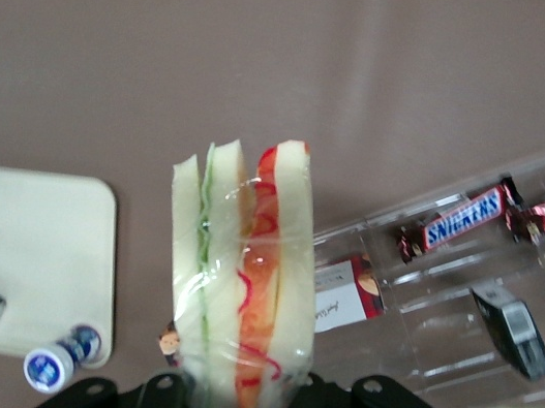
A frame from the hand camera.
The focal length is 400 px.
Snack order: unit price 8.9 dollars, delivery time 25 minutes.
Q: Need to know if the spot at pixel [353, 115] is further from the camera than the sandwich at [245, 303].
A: yes
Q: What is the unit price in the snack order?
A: The unit price is 8.9 dollars.
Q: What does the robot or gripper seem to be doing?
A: Handling a wrapped sandwich
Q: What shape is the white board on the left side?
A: The part in view looks like a flat rectangle with rounded corners.
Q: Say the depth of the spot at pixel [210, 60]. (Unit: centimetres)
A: 49.5 centimeters
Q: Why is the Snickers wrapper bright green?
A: The Snickers wrapper isn't bright green; it is dark brown with a blue, white and red label.
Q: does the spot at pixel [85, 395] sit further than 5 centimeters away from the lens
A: yes
